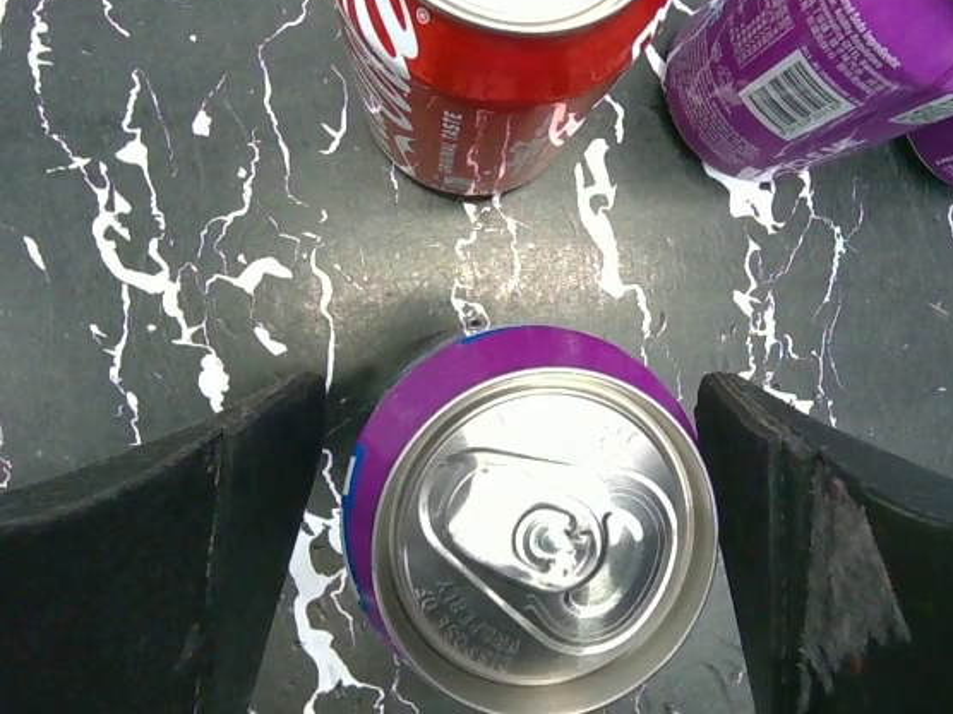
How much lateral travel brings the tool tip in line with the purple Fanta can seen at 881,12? Around 72 millimetres right.
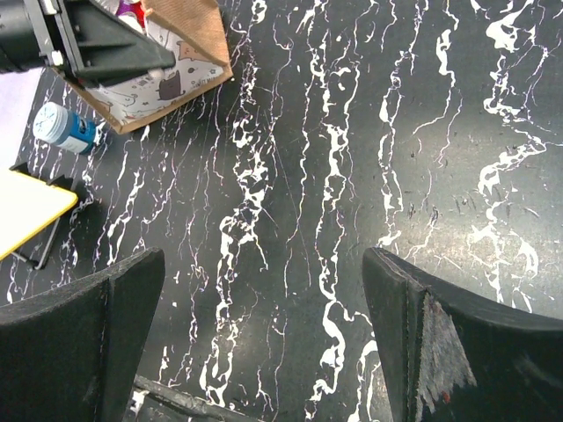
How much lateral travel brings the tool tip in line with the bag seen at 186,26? Around 88 millimetres left.
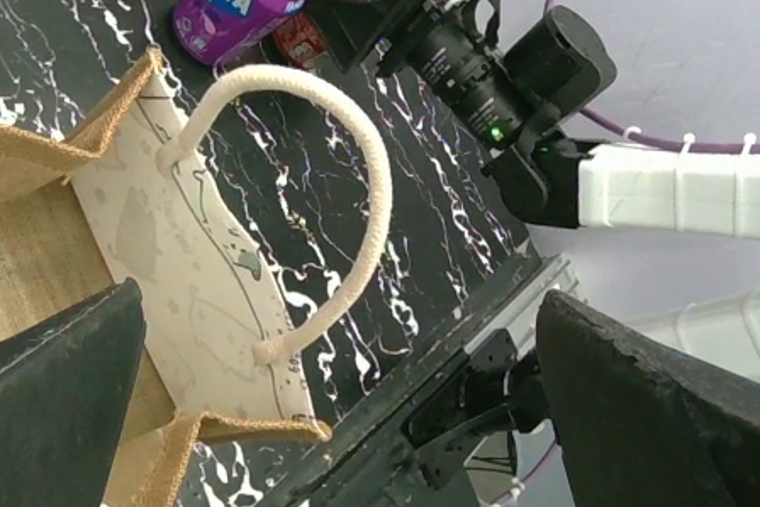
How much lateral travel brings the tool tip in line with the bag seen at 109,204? Around 144 millimetres left.
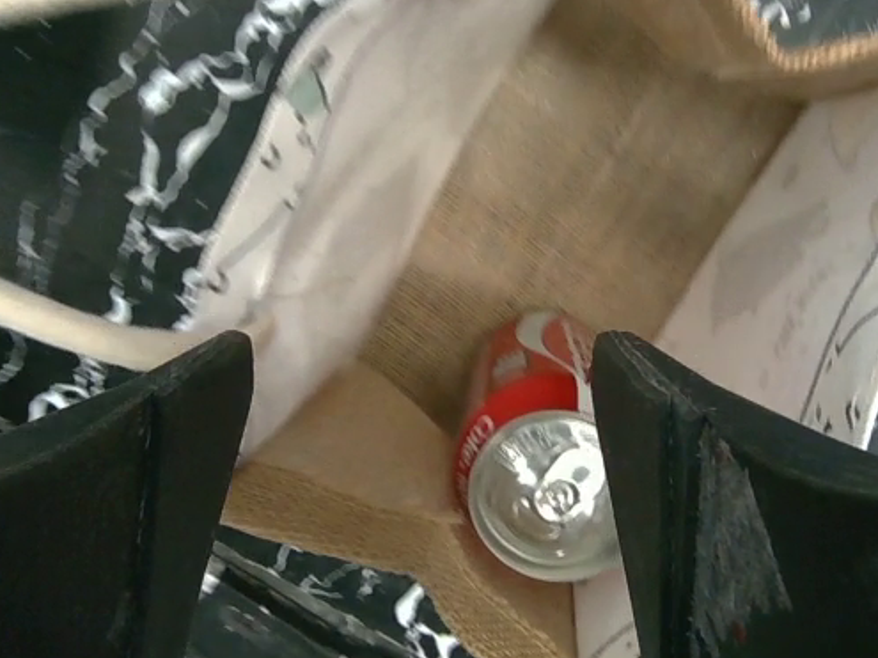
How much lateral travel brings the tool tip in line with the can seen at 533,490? Around 29 millimetres right.
